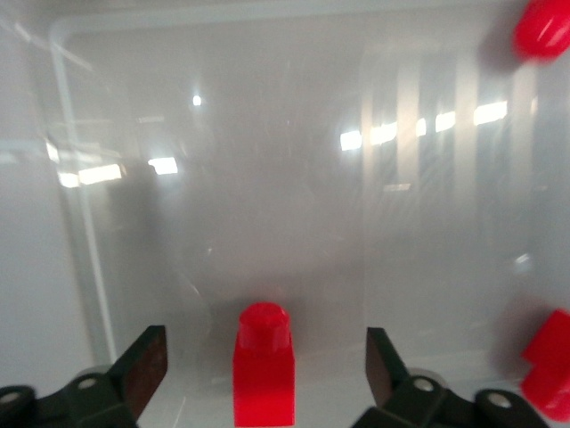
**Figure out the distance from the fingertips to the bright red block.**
About 1.1 cm.

